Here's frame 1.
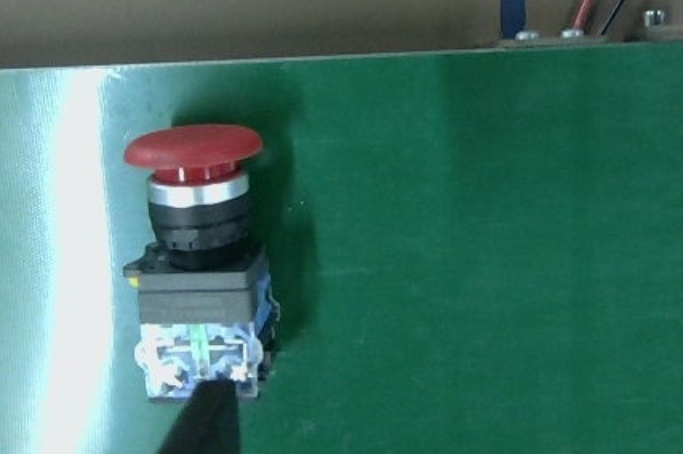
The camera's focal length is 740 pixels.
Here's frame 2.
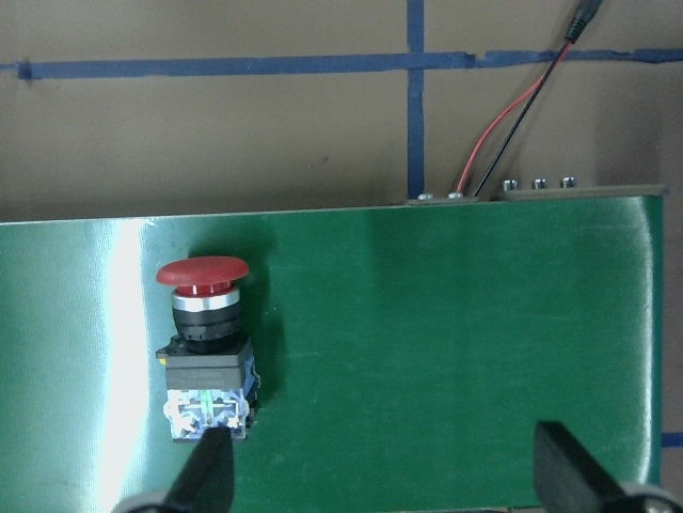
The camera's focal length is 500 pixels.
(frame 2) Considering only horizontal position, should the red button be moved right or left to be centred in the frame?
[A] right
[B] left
[A] right
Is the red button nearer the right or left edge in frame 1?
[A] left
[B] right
[A] left
